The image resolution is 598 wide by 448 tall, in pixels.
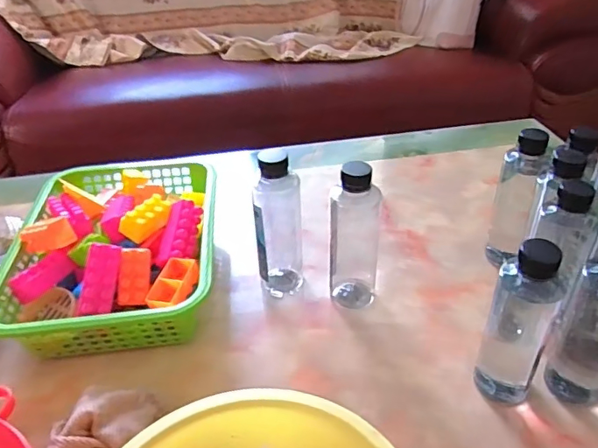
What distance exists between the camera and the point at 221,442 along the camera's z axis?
17.14 inches

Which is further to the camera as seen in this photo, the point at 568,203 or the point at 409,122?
the point at 409,122

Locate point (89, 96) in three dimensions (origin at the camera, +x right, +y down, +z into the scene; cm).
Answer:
(-52.5, -32.1, 132.1)

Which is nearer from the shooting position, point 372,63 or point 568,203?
point 568,203

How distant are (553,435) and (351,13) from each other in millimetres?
1484

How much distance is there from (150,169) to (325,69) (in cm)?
78.2

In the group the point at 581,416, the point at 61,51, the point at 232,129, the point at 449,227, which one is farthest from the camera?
the point at 61,51

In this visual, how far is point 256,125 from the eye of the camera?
131.5cm

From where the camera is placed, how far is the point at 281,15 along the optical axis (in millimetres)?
1637

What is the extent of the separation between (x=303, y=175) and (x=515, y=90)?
37.14 inches

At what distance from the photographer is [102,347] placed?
0.544 meters

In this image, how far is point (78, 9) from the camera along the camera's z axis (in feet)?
5.131

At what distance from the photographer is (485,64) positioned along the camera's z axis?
1.427 metres

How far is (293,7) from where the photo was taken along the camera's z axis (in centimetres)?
163.7

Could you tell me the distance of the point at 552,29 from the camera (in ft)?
4.512

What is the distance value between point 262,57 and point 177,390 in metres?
1.108

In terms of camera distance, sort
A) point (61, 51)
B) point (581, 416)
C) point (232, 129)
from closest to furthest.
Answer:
point (581, 416) → point (232, 129) → point (61, 51)

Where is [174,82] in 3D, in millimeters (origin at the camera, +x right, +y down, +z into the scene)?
(-331, -378, 1388)

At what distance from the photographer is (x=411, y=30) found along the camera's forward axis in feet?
5.107

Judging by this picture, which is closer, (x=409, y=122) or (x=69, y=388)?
(x=69, y=388)

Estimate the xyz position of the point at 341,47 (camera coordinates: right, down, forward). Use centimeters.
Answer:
(12.0, -49.0, 141.2)

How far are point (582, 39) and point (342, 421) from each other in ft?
4.409

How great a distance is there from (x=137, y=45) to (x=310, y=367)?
128.6 cm
